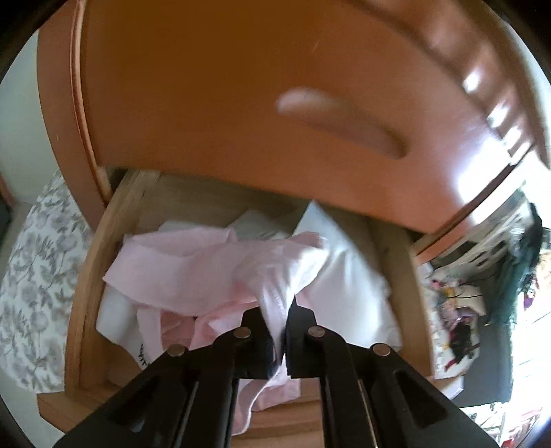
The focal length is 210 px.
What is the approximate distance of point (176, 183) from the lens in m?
0.259

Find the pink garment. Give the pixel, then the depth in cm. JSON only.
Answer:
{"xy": [220, 272], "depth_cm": 14.9}

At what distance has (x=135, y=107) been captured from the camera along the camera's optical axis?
3.67 inches

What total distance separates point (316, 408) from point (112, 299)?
0.671 ft

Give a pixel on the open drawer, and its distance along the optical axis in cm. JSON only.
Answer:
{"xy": [103, 241], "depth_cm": 13.3}

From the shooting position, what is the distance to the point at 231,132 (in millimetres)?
119

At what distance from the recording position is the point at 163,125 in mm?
109

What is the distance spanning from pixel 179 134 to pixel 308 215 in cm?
15.4

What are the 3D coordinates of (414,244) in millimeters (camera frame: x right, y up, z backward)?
(200, -11, -255)

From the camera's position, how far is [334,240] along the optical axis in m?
0.222

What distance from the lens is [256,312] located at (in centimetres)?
9.1

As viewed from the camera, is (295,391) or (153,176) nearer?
(295,391)

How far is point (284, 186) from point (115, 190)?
0.551 ft

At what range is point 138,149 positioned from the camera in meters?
0.120

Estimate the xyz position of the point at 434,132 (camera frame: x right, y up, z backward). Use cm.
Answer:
(11.6, 7.6, -10.6)

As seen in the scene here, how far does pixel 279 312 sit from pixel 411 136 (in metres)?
0.142

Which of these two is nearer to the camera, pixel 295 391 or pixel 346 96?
pixel 346 96

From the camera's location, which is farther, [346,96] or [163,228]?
[163,228]

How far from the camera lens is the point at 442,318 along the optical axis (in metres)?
0.503
